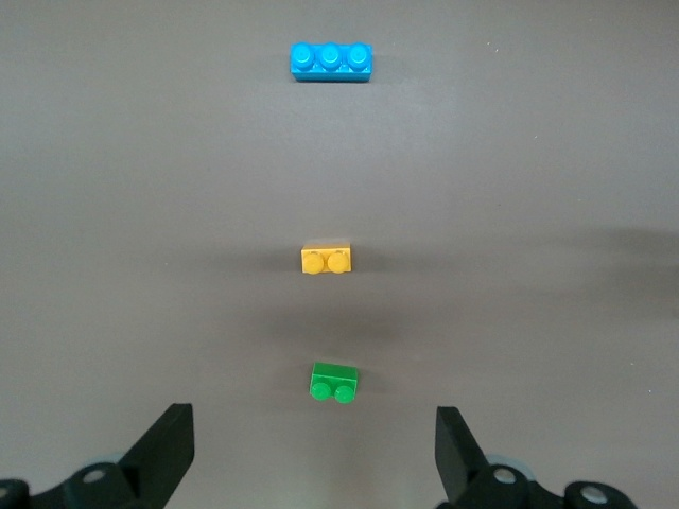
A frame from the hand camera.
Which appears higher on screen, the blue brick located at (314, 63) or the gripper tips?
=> The blue brick located at (314, 63)
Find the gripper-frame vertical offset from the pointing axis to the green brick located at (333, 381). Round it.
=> Down by 14 centimetres
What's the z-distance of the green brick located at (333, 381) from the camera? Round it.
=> 56 centimetres
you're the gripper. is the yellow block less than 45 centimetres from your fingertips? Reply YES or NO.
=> YES
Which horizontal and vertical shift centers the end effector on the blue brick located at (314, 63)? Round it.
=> Left by 2 centimetres, up by 26 centimetres
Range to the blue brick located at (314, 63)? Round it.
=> 47 centimetres
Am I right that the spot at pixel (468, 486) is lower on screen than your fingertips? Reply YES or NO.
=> YES
